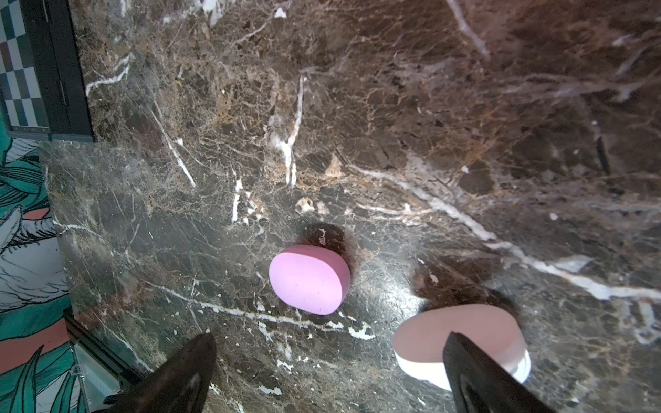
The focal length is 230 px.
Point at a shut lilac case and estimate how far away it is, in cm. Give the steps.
Pixel: (309, 284)
Edges: (299, 309), (319, 246)
Size in the image = sqrt((319 - 299)^2 + (309 - 246)^2) = 66 px
Real size: about 4.4 cm
Distance from the camera = focal length * real size / size in the image = 230 * 4.4 / 66 = 15.3 cm
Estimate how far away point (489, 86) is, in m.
0.117
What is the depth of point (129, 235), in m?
0.301
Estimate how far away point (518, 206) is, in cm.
12.2
